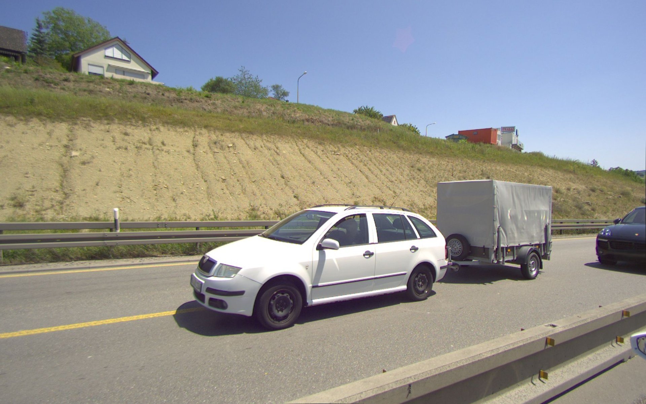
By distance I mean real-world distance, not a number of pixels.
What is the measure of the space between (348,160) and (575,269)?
1585 centimetres

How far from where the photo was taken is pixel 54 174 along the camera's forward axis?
12.5 metres

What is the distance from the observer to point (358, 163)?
73.3 feet

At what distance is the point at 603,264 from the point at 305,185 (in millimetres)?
12487

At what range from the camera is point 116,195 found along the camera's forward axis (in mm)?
12523

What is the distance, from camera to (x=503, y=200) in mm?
7137

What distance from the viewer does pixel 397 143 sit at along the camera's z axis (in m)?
28.6

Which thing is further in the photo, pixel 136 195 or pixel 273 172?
pixel 273 172

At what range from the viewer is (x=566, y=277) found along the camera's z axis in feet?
22.7

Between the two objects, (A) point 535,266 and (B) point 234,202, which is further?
(B) point 234,202

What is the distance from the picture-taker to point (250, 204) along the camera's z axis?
1460 cm

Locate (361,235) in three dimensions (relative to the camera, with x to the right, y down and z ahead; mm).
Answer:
(505, 417, 4671)

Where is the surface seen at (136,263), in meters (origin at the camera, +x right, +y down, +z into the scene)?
(-4.30, 1.29, 7.53)

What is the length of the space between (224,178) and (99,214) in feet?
17.9

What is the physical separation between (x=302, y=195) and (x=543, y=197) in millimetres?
10802

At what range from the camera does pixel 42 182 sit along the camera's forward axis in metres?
11.8

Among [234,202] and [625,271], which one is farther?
[234,202]

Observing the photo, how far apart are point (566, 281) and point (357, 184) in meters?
13.6

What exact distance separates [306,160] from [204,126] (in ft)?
20.6

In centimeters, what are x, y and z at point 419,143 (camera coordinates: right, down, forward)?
(883, -546, 3098)

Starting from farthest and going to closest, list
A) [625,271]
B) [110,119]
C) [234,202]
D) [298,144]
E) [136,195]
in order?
[298,144]
[110,119]
[234,202]
[136,195]
[625,271]

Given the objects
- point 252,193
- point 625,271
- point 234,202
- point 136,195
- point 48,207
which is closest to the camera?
point 625,271

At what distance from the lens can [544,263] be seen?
24.7 feet
